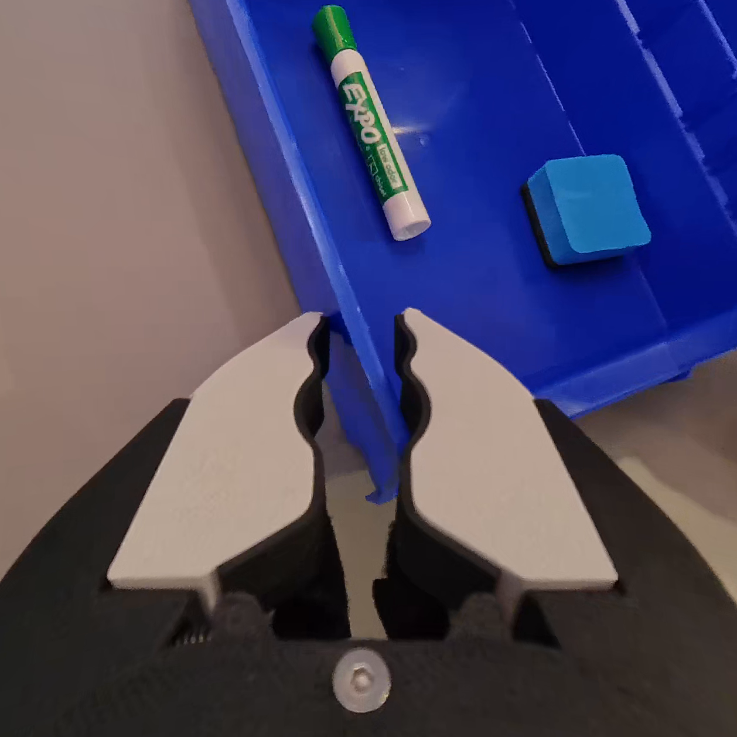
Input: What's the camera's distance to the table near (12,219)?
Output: 18.6 cm
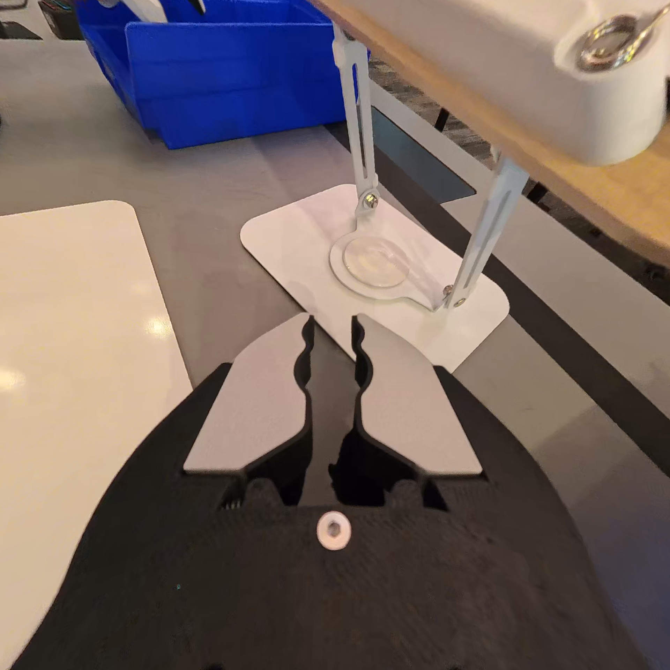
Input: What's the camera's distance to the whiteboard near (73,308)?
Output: 20.0 cm
